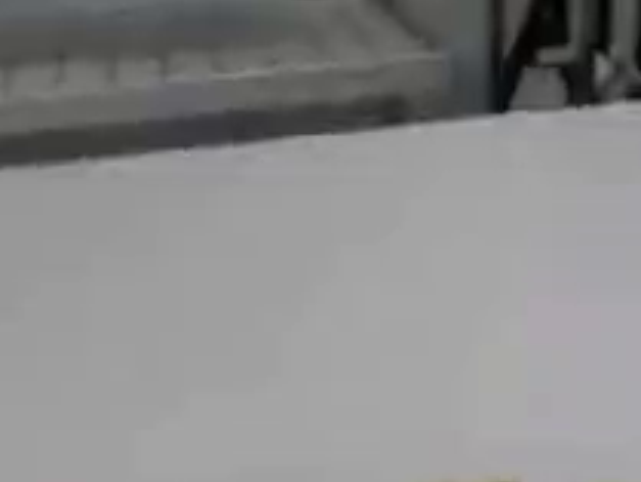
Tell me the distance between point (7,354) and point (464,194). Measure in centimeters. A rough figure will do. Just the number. 26
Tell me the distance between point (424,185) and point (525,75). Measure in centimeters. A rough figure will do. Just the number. 91
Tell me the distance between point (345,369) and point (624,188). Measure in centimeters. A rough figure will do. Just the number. 24
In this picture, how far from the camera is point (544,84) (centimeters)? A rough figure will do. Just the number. 142
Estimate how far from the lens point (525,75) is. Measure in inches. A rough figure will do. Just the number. 56
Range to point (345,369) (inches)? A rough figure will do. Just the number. 15
